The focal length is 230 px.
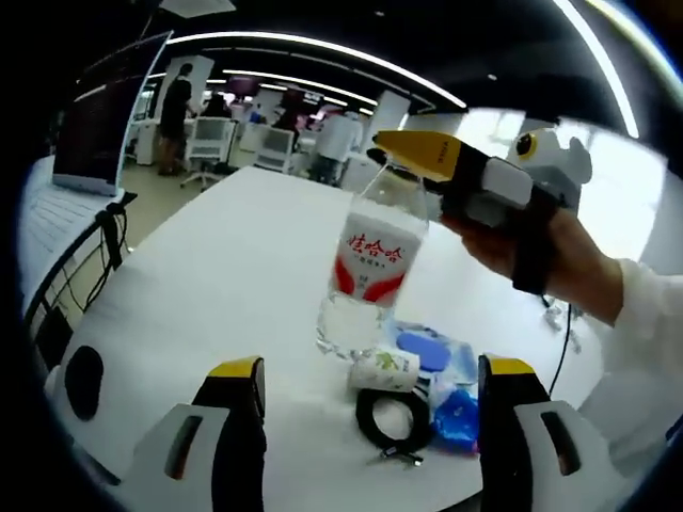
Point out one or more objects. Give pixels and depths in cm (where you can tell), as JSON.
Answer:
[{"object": "clear water bottle", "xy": [371, 261]}, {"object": "coiled black cable", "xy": [393, 418]}, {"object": "white table", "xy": [224, 277], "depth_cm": 34.0}, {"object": "small white tube", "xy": [384, 368], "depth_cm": 24.2}]

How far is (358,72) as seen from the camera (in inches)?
145.18

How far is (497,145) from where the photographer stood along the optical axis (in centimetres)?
281.1

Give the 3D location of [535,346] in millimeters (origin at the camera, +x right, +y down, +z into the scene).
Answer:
(540, 264, 527)

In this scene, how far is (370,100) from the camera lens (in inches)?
191.04

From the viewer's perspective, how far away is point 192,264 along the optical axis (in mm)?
328

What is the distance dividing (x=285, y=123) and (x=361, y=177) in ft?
4.37

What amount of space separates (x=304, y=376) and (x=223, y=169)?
11.118ft

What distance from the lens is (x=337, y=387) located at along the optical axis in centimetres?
26.4

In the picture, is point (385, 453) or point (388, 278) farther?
point (385, 453)

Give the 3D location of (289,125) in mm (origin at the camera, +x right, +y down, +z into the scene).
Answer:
(-876, -1622, 2220)

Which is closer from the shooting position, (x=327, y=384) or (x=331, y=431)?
(x=331, y=431)

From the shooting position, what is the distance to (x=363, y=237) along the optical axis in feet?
0.43

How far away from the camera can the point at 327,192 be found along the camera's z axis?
3.143 ft

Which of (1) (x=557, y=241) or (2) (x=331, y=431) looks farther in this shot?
(2) (x=331, y=431)

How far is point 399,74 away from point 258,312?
17.009 feet

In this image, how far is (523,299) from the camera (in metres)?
0.82

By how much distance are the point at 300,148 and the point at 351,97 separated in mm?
3418
